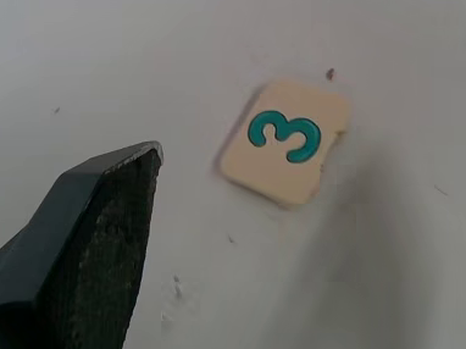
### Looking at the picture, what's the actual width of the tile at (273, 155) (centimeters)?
Around 2.6 centimeters

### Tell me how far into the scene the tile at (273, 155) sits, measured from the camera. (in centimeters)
Around 13.1 centimeters

